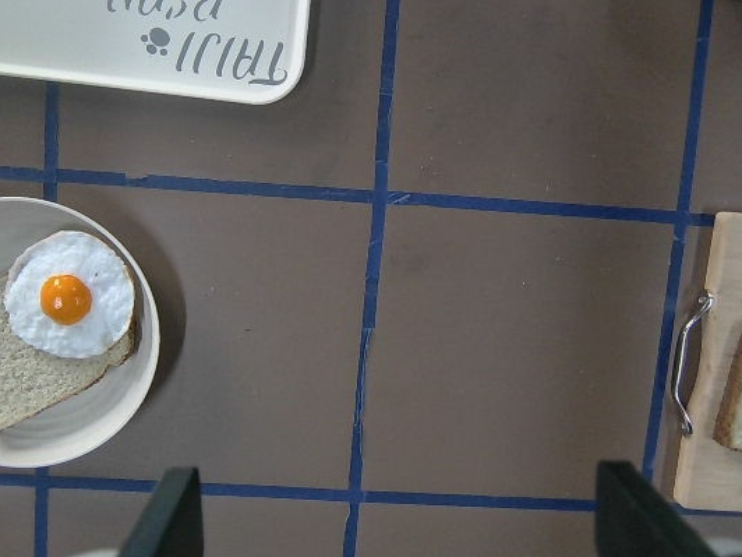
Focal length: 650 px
Input: does the bread @ x=10, y=380 fall within 60 centimetres of gripper tips
Output: yep
Input: I'm aiming for the fried egg: left or right from here?
Output: left
Input: Along the gripper's forward direction, how far do the fingertips have left to the fried egg? [centimeters] Roughly is fine. Say it as you would aloud.
Output: twenty-nine centimetres
